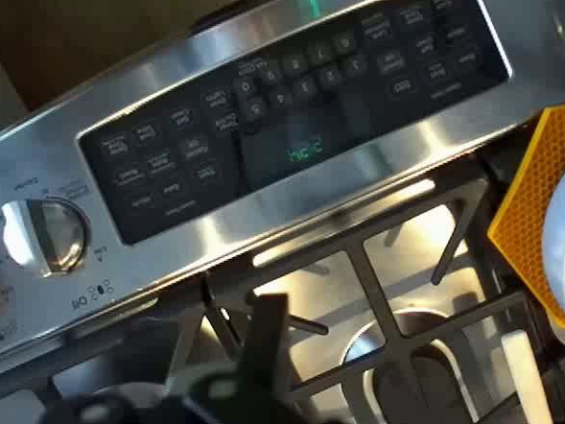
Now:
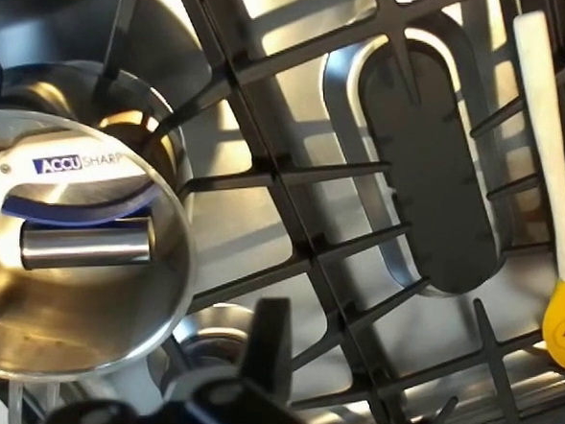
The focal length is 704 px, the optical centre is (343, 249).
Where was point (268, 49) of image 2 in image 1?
[302, 377]
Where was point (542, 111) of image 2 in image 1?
[534, 414]
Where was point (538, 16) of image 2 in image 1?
[521, 334]
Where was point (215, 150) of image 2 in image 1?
out of view
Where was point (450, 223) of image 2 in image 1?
out of view
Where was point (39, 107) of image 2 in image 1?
out of view
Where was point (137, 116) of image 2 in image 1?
out of view
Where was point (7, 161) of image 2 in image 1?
out of view
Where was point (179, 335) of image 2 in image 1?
out of view
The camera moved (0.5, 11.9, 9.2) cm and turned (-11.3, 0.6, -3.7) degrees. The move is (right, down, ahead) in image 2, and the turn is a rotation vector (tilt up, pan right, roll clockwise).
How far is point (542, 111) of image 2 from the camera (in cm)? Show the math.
Same point in image 1: (534, 414)
Lens distortion: small
With the camera's turn undone = (534, 414) rotated by (11.3, -0.6, 3.7) degrees = (515, 283)
Parallax in y = 283 - 111 = 172 px
Pixels from centre = 283 - 249 = 34 px
Depth = (focal length * move down - pixels from centre * move ahead) / parallax = (704 * 11.9 - 34 * 9.2) / 172 = (8377.6 - 312.8) / 172 = 8064.8 / 172 = 46.9 cm
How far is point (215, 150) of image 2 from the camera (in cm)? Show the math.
Same point in image 1: out of view, so can't triangulate
Estimated depth ~ 49.9 cm
